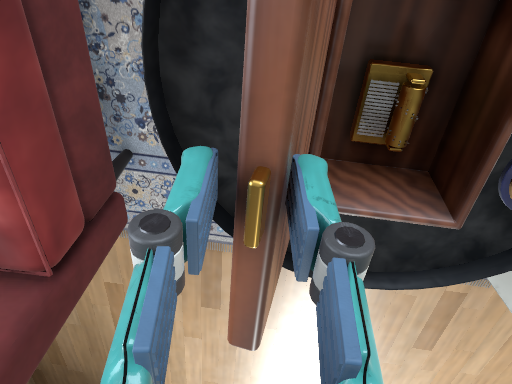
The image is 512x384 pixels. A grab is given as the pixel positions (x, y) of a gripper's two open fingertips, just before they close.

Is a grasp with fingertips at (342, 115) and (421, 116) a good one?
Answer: Yes

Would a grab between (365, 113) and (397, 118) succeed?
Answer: No

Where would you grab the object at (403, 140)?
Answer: [[345, 99], [424, 110]]

